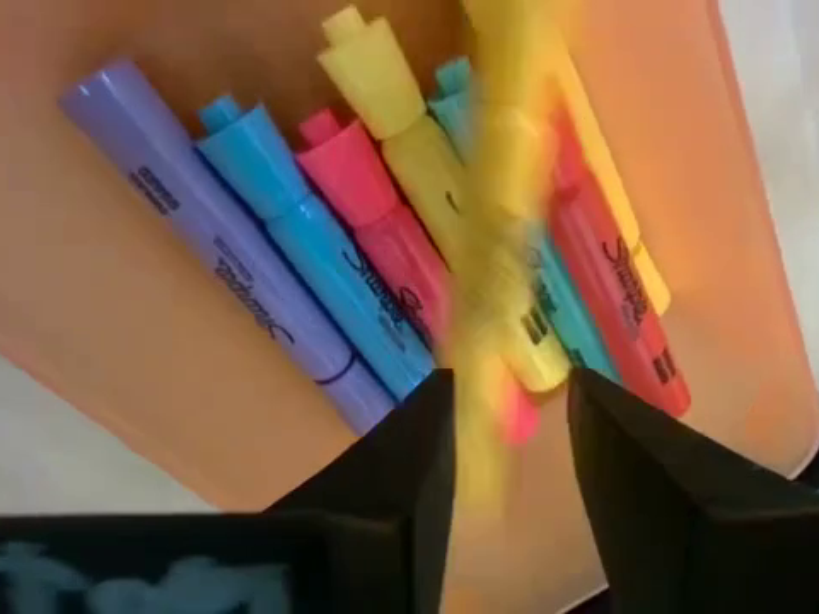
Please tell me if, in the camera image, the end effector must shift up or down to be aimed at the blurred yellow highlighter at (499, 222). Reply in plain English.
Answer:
In image space, the end effector points at the blurred yellow highlighter at (499, 222) after moving up.
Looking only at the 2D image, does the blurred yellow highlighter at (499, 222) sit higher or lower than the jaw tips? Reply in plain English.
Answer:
The blurred yellow highlighter at (499, 222) is higher in the 2D image.
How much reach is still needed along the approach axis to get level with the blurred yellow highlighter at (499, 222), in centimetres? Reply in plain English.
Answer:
The forward offset of the blurred yellow highlighter at (499, 222) from the gripper's fingertips along the gripper's axis is 3.5cm.
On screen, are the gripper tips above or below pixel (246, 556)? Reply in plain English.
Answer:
In the photo, the gripper tips are above pixel (246, 556).
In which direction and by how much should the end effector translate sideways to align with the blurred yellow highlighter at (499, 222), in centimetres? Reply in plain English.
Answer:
The arm's lateral step to align the jaws with the blurred yellow highlighter at (499, 222) is 0.4cm left.
